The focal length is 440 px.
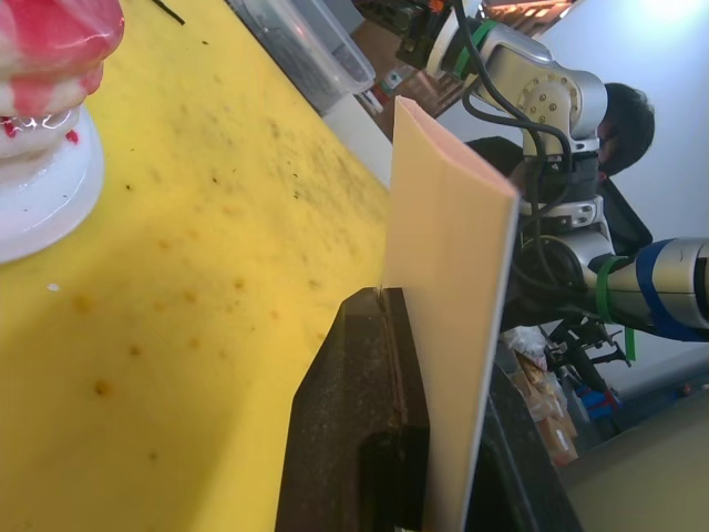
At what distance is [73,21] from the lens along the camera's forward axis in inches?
3.85

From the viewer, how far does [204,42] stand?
285mm

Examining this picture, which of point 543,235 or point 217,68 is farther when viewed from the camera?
point 543,235

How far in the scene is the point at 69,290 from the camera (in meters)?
0.124

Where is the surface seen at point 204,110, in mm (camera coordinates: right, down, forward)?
(-82, -85, 236)

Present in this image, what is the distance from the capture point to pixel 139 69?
0.210 m

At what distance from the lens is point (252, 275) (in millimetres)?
194

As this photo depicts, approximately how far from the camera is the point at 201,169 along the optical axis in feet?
0.677

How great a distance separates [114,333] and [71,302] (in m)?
0.014

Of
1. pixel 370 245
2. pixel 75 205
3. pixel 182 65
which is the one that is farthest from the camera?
pixel 370 245

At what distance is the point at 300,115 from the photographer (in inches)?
13.72

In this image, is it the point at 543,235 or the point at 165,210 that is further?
the point at 543,235

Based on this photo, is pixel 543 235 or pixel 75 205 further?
pixel 543 235

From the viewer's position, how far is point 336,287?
0.823 ft

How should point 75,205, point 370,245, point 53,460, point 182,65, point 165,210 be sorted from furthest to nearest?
point 370,245, point 182,65, point 165,210, point 75,205, point 53,460

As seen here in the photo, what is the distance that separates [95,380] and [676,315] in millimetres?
374

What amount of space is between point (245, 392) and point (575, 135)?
32.7 centimetres

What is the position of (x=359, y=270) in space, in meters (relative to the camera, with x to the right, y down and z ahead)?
(0.003, 0.003, 0.284)

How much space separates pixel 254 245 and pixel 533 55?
278 millimetres

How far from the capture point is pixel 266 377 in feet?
0.551

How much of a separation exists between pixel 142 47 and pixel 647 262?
0.374m

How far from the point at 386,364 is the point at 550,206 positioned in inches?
14.12

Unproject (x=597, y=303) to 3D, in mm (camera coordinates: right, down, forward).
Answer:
(206, 32, 368)
